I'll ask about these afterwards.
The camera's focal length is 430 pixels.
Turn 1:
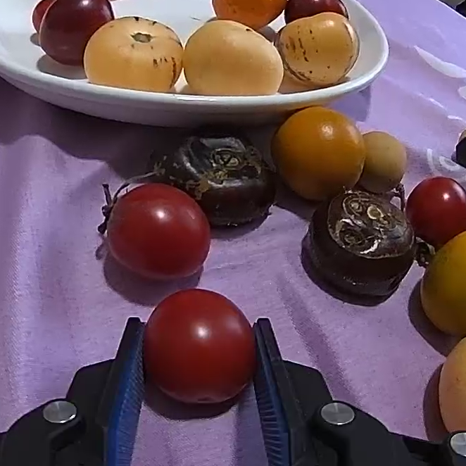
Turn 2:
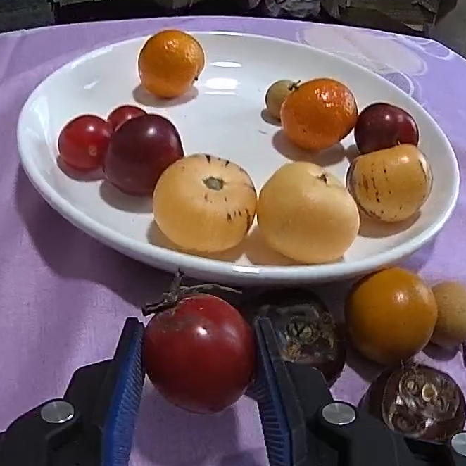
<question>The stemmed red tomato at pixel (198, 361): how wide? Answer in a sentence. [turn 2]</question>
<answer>For the stemmed red tomato at pixel (198, 361), the width is 3.0 cm.</answer>
